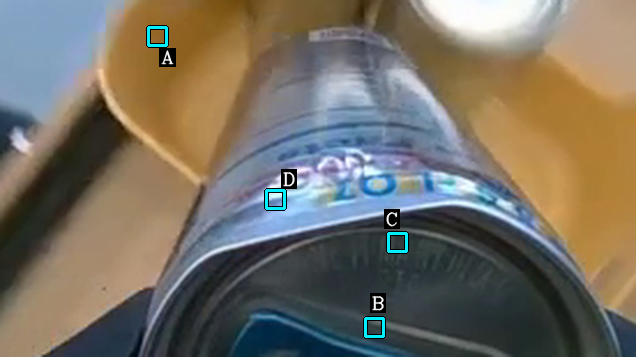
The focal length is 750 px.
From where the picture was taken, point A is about 0.299 m away.
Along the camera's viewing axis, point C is 0.082 m out.
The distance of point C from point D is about 0.015 m.
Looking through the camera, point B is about 0.085 m away.
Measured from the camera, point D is 0.086 m away.
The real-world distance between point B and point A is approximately 0.238 m.
